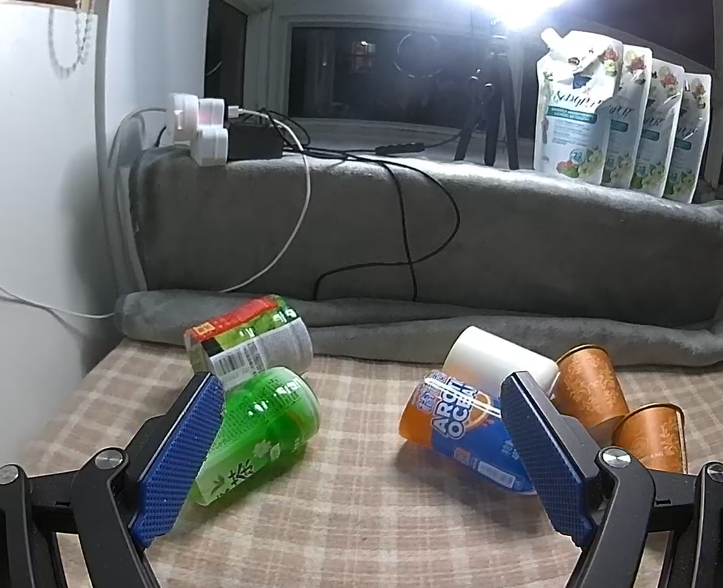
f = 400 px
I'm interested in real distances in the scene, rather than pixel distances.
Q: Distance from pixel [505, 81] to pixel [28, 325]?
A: ~0.624 m.
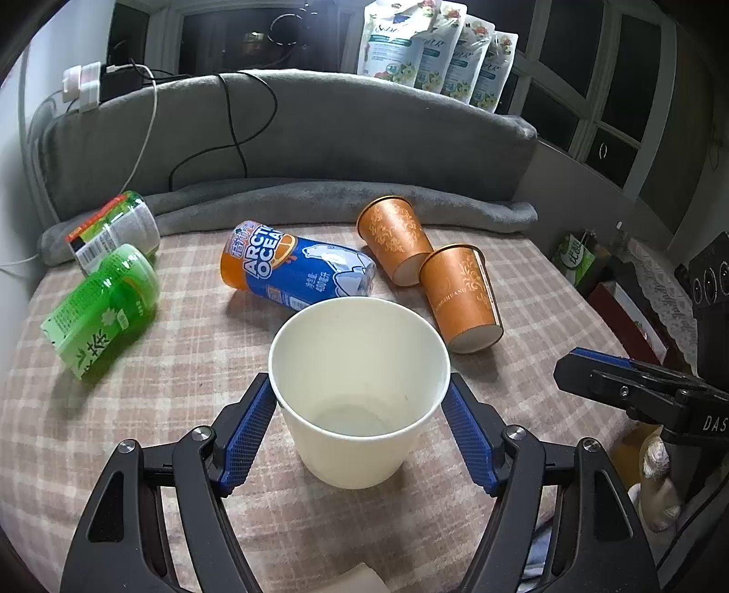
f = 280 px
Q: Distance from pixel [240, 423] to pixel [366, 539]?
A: ~0.122 m.
